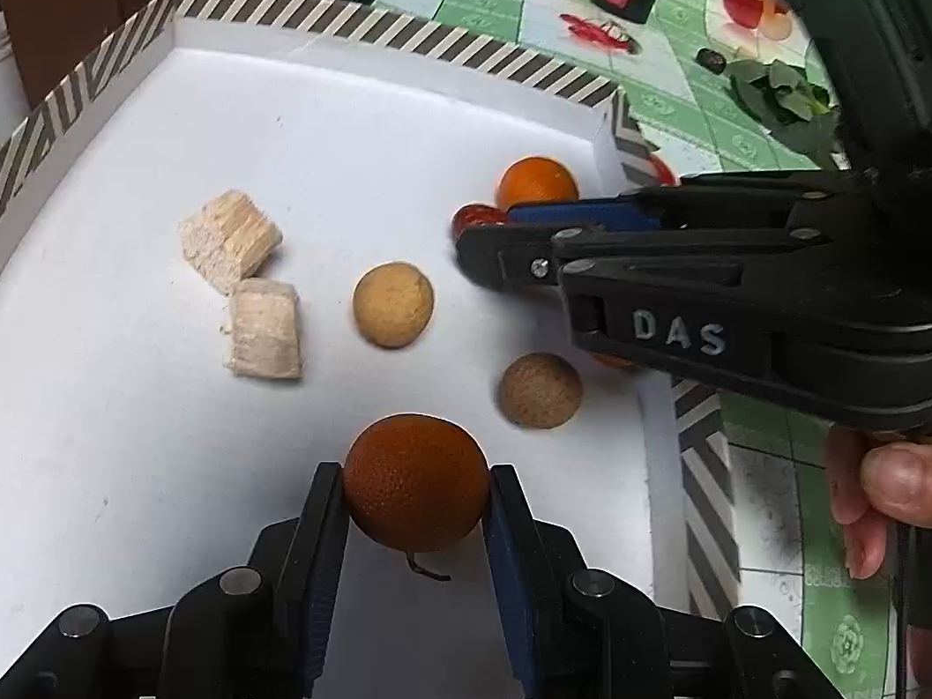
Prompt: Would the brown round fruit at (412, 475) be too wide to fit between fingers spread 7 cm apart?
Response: No.

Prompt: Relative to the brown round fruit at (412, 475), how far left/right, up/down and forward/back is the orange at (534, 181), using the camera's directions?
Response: Right by 4.4 cm, up by 8.6 cm, forward by 8.2 cm.

